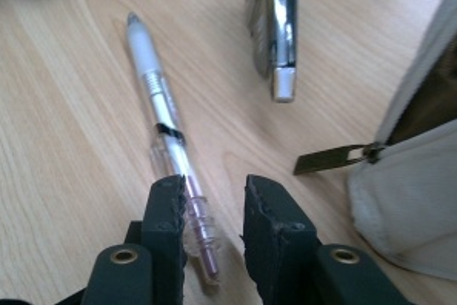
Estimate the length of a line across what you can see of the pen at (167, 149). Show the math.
True size ≈ 1.4 cm
Edge pixels: (152, 155), (185, 144)
Size in the image = √((185 − 152)² + (155 − 144)²) = 35 px
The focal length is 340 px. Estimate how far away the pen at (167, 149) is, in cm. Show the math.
Depth = focal length × true size / size in the image = 340 × 1.4 / 35 = 13.6 cm
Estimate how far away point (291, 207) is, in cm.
8.1
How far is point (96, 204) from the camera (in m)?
0.13
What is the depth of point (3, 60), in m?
0.17
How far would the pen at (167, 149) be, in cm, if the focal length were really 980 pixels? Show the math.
Depth = focal length × true size / size in the image = 980 × 1.4 / 35 = 39.2 cm
